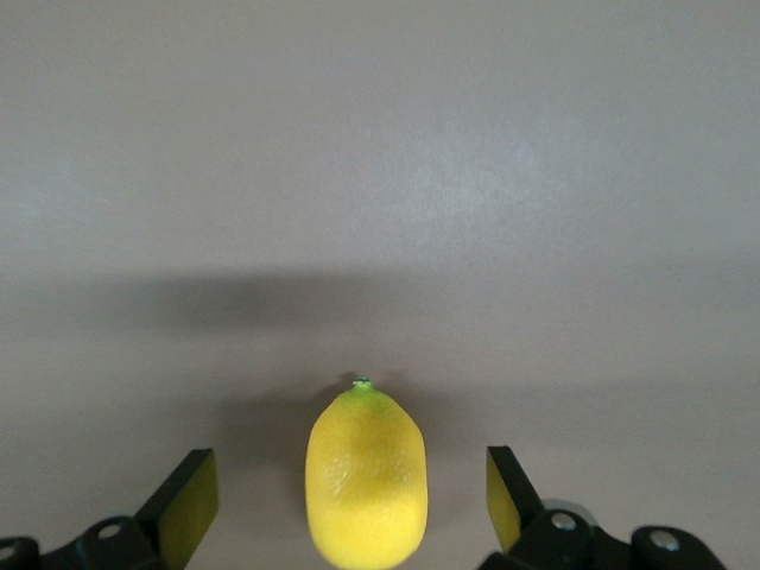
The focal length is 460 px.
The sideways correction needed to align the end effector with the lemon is 0.3 cm to the right.
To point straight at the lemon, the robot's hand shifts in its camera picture down.
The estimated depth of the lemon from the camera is 20.3 cm.
